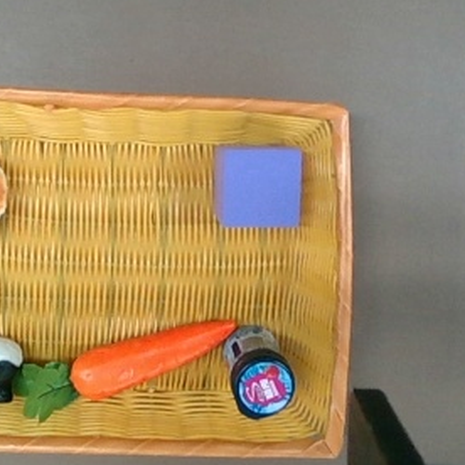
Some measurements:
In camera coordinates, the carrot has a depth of 53 centimeters.
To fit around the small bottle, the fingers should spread 4 centimeters.
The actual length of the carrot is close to 13 centimeters.
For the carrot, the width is 3 centimeters.
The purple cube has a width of 7 centimeters.
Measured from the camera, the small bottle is 49 centimeters away.
